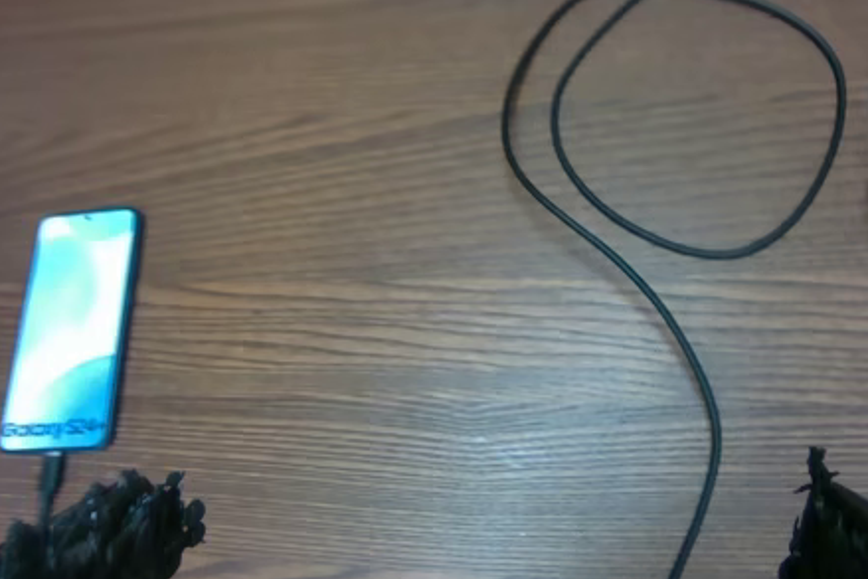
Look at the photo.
depth of the phone at column 76, row 309 (m): 0.416
length (the phone at column 76, row 309) (m): 0.158
